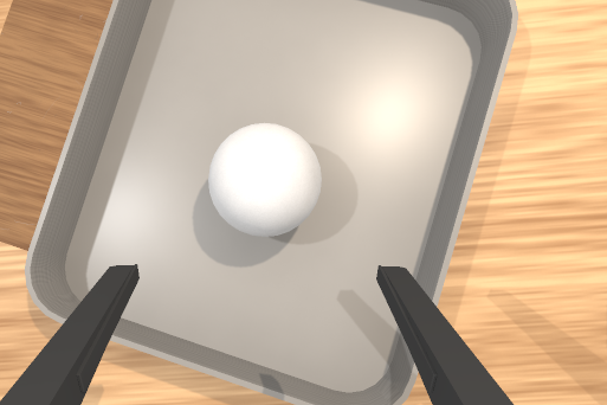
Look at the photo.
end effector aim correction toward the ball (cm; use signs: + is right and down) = [+0.3, -0.1]
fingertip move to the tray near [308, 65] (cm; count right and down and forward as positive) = [+3.1, -4.4, +16.8]
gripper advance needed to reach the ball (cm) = 7.7
